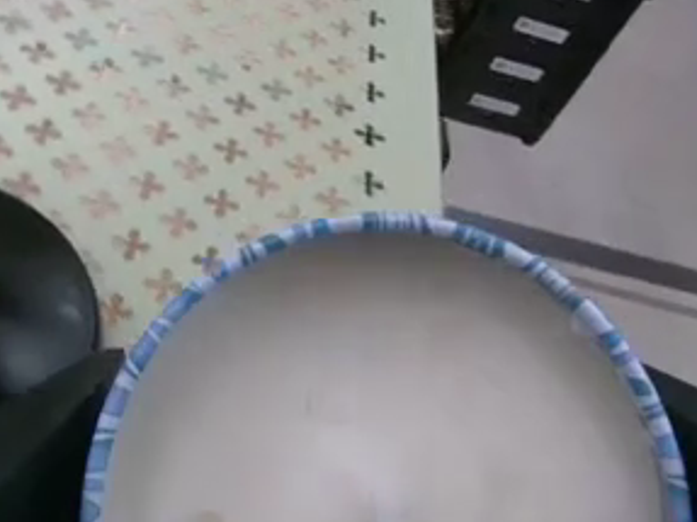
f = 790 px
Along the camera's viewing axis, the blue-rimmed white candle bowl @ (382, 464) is 0.092 m out.
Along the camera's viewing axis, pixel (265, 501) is 0.090 m out.
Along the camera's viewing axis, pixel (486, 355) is 0.091 m out.
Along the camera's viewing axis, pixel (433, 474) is 0.092 m out.
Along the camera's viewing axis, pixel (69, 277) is 0.138 m out.
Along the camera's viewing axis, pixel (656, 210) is 1.940 m out.
